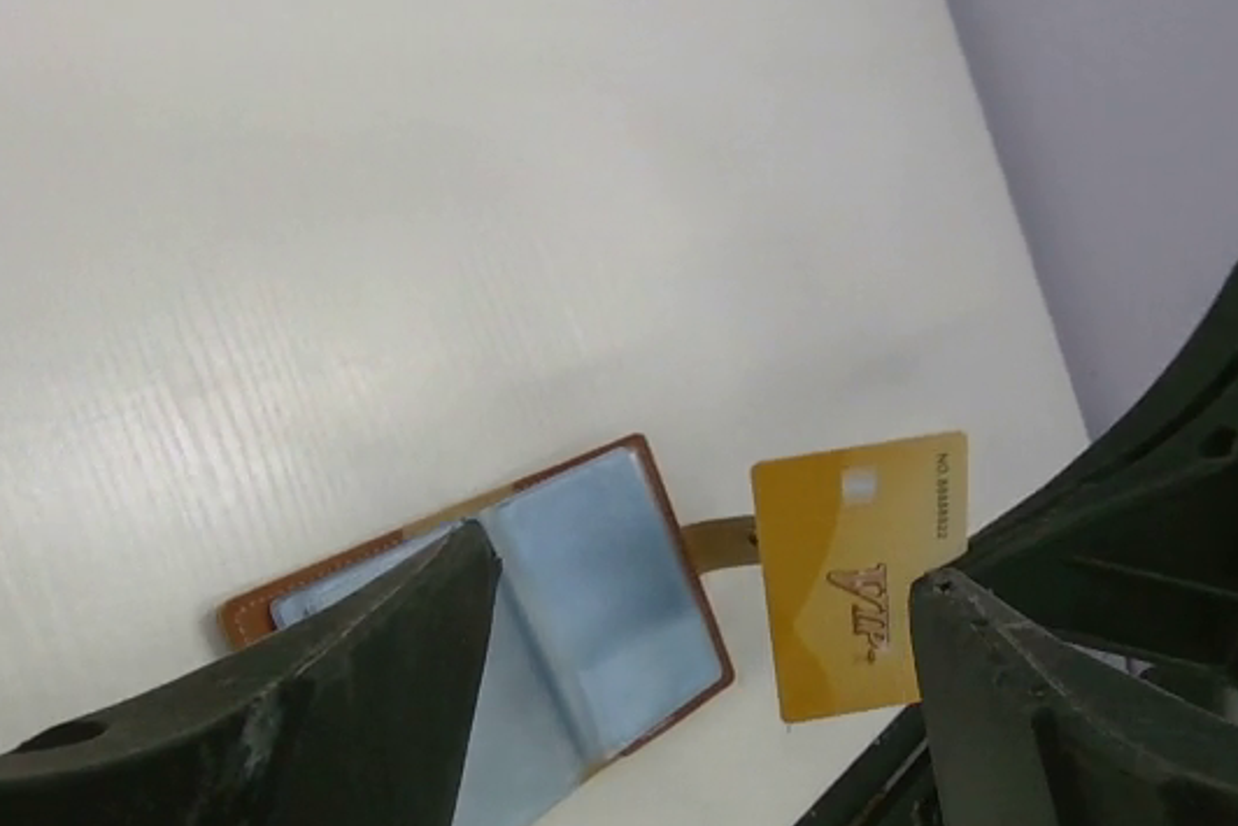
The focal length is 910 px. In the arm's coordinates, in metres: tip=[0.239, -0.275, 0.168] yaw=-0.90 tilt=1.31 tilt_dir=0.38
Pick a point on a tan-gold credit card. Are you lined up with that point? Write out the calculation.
Tan-gold credit card: at (859, 522)
Going straight down, the gripper lands at: (306, 662)
Gap right in the picture ≈ 0.079 m
Gap up in the picture ≈ 0.032 m
Picture right, in the arm's axes = (cos(yaw), sin(yaw)) = (cos(-0.90), sin(-0.90)) = (0.622, -0.783)
Picture up, in the arm's axes = (-sin(yaw), cos(yaw)) = (0.783, 0.622)
Move = gap right × picture right + gap up × picture up = 0.079 × (0.622, -0.783) + 0.032 × (0.783, 0.622) = (0.074, -0.042) m
Goal = tip + move = (0.239, -0.275) + (0.074, -0.042) = (0.313, -0.317) m
Distance to move = √(0.074² + (-0.042)²) = 0.085 m
Lined up (within 0.02 m)? 0.085 ≥ 0.02, so no
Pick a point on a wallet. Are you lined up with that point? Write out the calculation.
Wallet: at (606, 641)
Going straight down, the gripper lands at: (306, 662)
Gap right in the picture ≈ 0.093 m
Gap up in the picture ≈ 0.014 m
Picture right, in the arm's axes = (cos(yaw), sin(yaw)) = (cos(-0.90), sin(-0.90)) = (0.622, -0.783)
Picture up, in the arm's axes = (-sin(yaw), cos(yaw)) = (0.783, 0.622)
Move = gap right × picture right + gap up × picture up = 0.093 × (0.622, -0.783) + 0.014 × (0.783, 0.622) = (0.069, -0.064) m
Goal = tip + move = (0.239, -0.275) + (0.069, -0.064) = (0.308, -0.339) m
Distance to move = √(0.069² + (-0.064)²) = 0.094 m
Lined up (within 0.02 m)? 0.094 ≥ 0.02, so no
